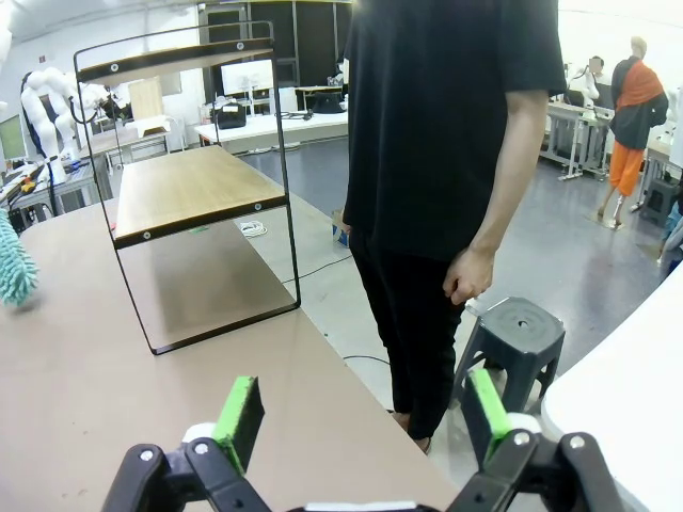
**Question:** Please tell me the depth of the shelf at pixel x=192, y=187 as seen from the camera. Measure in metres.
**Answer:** 0.5 m

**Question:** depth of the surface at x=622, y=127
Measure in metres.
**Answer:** 2.1 m

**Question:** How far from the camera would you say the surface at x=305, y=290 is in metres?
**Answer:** 2.1 m

